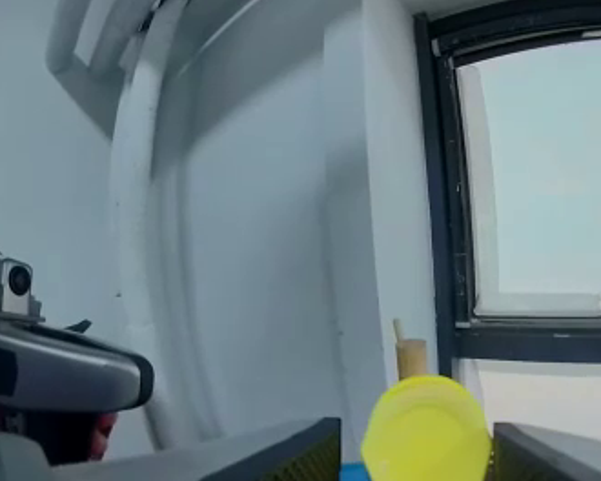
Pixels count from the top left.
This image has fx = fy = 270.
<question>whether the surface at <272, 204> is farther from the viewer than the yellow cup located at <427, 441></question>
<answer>Yes.</answer>
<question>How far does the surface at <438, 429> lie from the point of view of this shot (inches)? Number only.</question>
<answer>3.1</answer>
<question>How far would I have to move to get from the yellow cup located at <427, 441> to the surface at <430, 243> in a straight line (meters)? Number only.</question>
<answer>0.575</answer>
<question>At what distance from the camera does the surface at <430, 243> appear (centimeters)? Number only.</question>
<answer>59.0</answer>
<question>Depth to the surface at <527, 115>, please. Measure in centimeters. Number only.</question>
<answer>51.3</answer>
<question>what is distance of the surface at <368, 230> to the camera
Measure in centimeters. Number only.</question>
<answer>42.8</answer>
